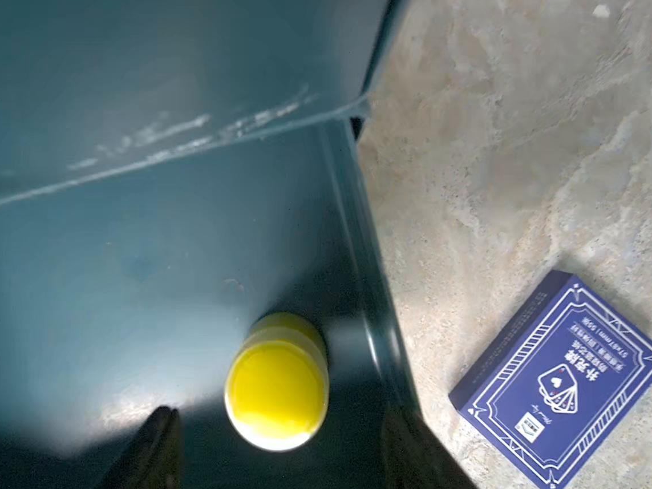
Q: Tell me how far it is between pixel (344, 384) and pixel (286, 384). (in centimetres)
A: 4.8
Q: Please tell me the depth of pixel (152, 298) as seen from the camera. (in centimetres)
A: 15.5
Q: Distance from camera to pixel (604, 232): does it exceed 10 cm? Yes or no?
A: Yes.
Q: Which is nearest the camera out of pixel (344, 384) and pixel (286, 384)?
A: pixel (286, 384)
